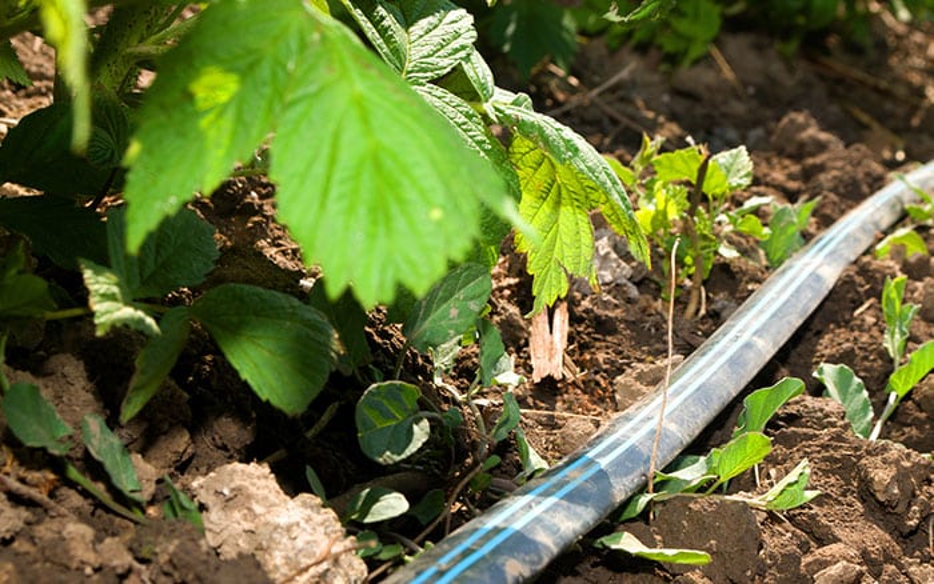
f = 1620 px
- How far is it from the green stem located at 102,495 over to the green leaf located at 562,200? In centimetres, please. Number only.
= 22.7
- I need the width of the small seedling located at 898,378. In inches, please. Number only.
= 1.8
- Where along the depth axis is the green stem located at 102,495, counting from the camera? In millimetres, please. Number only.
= 572
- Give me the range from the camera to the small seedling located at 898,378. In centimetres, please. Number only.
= 76.9
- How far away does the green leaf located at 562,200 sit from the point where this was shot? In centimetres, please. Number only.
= 67.8
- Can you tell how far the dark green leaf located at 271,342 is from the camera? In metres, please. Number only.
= 0.585
